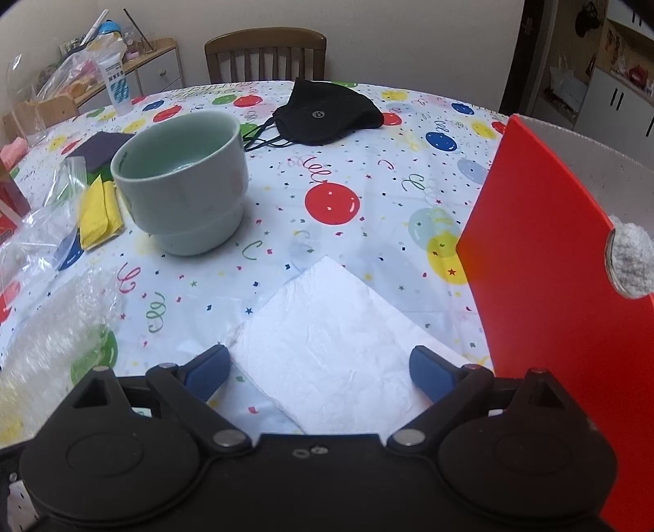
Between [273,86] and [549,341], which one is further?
[273,86]

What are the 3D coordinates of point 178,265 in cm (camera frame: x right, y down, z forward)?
(-9.7, -0.9, 19.2)

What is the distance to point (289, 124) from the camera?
0.292 meters

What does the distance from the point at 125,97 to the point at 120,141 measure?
0.217 m

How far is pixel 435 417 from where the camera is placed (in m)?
0.064

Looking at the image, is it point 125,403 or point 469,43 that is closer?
point 125,403

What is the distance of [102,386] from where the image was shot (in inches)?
2.68

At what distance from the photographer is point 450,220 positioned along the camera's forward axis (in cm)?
22.2

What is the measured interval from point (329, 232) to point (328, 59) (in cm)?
101.0

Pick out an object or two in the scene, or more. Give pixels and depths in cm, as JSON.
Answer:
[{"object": "pale green mug", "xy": [184, 184], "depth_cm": 14.2}, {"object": "white paper napkin", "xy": [331, 348], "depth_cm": 15.6}, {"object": "white tube", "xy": [116, 83], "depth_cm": 34.1}, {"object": "red box", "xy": [548, 262], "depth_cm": 10.7}, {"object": "wooden chair", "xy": [266, 53], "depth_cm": 86.2}, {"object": "black face mask", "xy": [327, 110], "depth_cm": 29.4}]

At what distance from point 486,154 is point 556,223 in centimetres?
24.8

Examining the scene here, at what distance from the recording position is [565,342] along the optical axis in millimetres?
94

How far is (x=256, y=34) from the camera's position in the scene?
30.57 inches

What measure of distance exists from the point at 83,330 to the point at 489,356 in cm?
25.4

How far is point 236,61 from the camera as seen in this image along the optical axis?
878 millimetres

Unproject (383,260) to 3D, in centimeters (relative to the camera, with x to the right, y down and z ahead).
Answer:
(4.1, -1.2, 19.7)

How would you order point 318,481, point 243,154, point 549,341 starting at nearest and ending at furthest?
point 318,481, point 549,341, point 243,154

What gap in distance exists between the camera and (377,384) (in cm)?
14.4
